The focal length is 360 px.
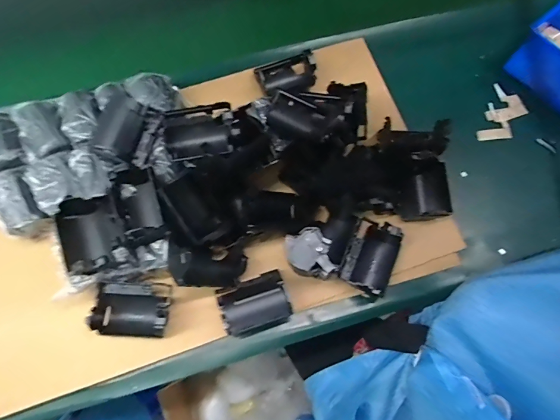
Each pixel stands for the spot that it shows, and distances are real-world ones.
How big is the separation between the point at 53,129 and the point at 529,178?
1.820 feet

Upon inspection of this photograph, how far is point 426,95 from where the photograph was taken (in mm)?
458

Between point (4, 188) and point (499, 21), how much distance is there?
22.89 inches

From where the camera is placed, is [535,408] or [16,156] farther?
[16,156]

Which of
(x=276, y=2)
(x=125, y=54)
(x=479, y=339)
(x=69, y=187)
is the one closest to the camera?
(x=479, y=339)

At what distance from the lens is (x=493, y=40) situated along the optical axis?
1.480 ft

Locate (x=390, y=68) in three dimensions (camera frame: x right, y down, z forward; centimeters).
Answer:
(14.3, -18.4, 46.1)

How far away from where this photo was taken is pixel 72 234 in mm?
338

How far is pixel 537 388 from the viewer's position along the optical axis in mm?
211

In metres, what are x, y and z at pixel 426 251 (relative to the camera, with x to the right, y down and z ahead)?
(0.161, 0.046, 0.392)

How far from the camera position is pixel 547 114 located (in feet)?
1.489

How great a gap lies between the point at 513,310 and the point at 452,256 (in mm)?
168

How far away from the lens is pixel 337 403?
51.4cm

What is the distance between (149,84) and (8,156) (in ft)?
0.537

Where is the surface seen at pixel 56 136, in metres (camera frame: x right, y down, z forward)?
(-0.239, -0.079, 0.381)

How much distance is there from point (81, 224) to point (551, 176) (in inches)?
21.05

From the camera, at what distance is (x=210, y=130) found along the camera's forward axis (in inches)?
14.86

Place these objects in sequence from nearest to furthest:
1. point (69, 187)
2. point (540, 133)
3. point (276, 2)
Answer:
1. point (69, 187)
2. point (540, 133)
3. point (276, 2)

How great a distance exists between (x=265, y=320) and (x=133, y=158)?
208 millimetres

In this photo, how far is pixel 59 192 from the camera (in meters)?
0.359

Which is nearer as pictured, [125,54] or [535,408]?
[535,408]

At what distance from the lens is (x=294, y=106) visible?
40.0 centimetres
